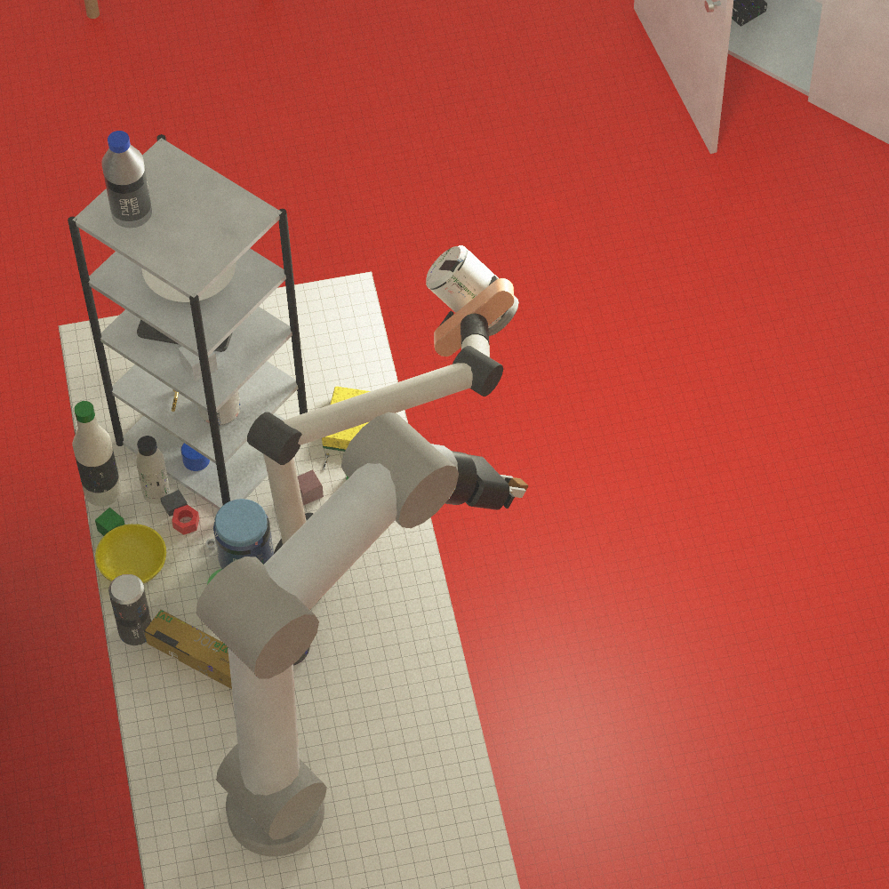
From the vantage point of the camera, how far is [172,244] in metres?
3.68

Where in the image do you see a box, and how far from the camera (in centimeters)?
(189, 646), 392.4 centimeters

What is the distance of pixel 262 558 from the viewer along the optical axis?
157.47 inches

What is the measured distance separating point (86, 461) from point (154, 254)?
47.5cm

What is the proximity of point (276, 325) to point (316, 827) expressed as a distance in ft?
2.51

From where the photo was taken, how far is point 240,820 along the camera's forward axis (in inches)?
148.30

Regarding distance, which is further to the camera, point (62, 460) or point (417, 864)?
point (62, 460)

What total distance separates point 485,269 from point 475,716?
0.68 meters

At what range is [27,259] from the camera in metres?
5.26

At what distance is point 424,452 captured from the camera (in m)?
3.48

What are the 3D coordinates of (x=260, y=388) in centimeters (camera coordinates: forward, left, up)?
(405.4, 29.0, 8.7)

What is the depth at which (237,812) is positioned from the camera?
3.77m

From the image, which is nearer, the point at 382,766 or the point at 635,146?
the point at 382,766

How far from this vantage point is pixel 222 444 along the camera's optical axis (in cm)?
399.6

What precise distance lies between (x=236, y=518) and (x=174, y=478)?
214mm

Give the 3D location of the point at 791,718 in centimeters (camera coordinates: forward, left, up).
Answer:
(464.6, -62.6, -49.4)

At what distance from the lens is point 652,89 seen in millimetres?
5487

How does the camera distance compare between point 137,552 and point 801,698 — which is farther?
point 801,698

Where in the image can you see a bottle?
[151,470]
